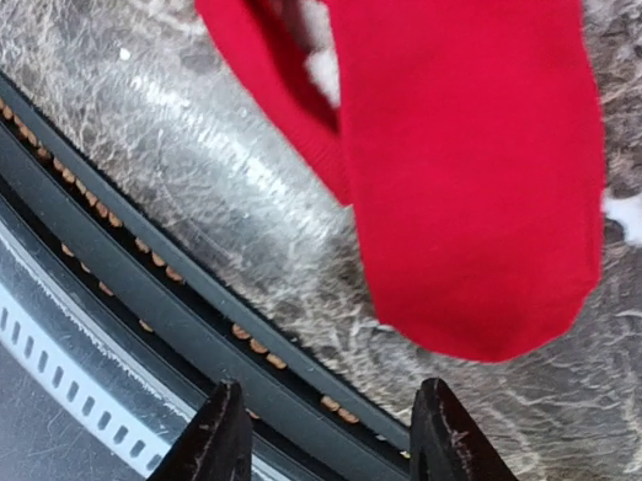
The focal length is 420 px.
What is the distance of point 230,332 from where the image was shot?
0.512ft

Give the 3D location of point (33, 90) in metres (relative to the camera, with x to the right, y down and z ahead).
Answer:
(-0.121, -0.064, 0.142)

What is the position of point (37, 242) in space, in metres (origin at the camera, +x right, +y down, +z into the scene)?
(-0.128, 0.000, 0.161)

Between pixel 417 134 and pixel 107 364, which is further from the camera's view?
pixel 107 364

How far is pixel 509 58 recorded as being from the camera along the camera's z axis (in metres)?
0.100

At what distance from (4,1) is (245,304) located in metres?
0.179

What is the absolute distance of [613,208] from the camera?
11.4 cm

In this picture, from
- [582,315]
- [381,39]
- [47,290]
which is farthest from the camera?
[47,290]

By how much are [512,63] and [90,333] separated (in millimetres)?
188

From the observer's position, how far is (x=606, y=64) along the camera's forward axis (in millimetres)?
103

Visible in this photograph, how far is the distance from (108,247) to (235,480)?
117 mm

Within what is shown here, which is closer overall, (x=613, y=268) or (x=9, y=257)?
(x=613, y=268)

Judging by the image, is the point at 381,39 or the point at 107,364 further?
the point at 107,364

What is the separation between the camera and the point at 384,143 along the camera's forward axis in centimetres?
11.0

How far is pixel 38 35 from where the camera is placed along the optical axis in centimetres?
13.6

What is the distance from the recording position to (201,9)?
0.099 m

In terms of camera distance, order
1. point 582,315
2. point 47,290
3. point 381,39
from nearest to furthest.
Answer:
point 381,39 → point 582,315 → point 47,290

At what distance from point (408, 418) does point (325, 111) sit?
0.114 metres

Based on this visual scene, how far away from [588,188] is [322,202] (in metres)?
0.083

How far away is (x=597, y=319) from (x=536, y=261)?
3.9 centimetres

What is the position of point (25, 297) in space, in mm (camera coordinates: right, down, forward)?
(-142, 26, 167)

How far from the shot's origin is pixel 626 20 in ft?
0.319

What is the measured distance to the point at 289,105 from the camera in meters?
0.102
